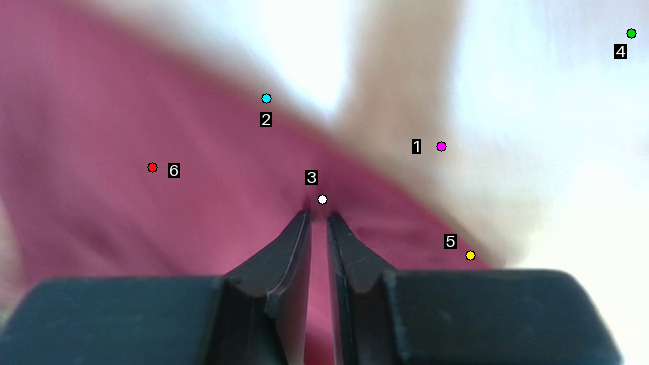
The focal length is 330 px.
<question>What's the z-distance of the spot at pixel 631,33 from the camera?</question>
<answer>Around 8.6 cm</answer>
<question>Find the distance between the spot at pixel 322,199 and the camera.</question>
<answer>Around 14.3 cm</answer>
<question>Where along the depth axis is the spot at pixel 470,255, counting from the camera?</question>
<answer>Around 14.4 cm</answer>
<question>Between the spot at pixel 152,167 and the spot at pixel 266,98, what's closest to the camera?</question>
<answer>The spot at pixel 266,98</answer>
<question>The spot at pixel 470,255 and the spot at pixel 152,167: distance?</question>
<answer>Around 15.5 cm</answer>
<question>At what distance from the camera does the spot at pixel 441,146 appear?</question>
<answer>Around 11.8 cm</answer>
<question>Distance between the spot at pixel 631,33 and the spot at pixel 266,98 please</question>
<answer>Around 10.8 cm</answer>
